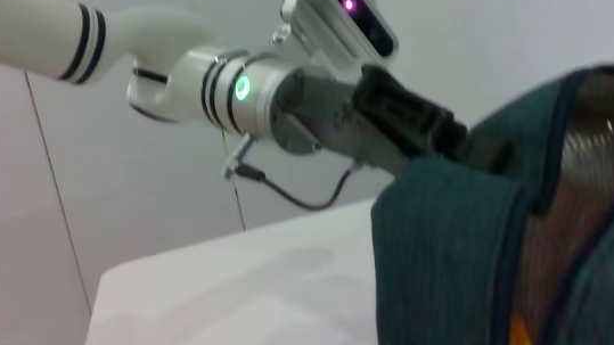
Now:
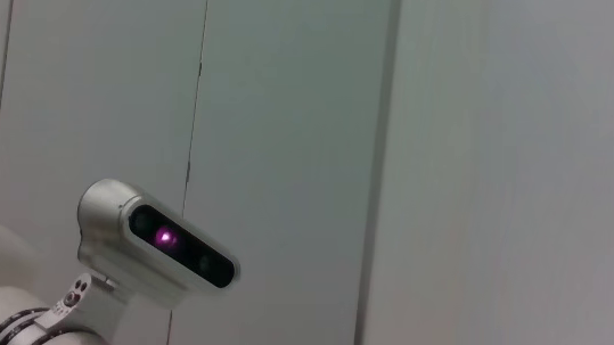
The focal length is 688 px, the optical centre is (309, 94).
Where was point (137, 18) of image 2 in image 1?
out of view
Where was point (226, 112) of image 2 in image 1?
out of view
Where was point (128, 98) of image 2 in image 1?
out of view
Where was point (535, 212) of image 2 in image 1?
out of view
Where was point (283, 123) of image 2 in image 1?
out of view
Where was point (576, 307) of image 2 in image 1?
[556, 15]
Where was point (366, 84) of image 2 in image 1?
out of view
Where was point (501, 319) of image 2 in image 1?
[502, 54]
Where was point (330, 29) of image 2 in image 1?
out of view
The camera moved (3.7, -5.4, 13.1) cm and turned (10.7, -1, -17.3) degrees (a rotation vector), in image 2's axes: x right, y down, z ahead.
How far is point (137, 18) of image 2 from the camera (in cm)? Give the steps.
Same point in image 1: out of view, so can't triangulate
Depth ~ 143.8 cm
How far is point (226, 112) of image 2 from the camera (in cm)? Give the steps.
Same point in image 1: out of view, so can't triangulate
Depth ~ 143.7 cm
